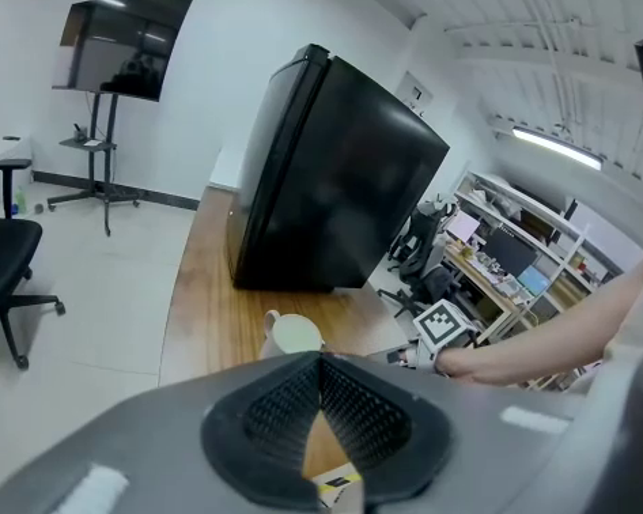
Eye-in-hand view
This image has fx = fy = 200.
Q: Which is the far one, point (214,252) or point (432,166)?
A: point (214,252)
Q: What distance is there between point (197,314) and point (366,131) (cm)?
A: about 45.7 cm
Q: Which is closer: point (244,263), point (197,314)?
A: point (197,314)
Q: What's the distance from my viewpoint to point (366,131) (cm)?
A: about 32.3 cm
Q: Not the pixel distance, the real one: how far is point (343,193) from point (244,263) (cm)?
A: about 24.7 cm
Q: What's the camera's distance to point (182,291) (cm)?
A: about 37.0 cm
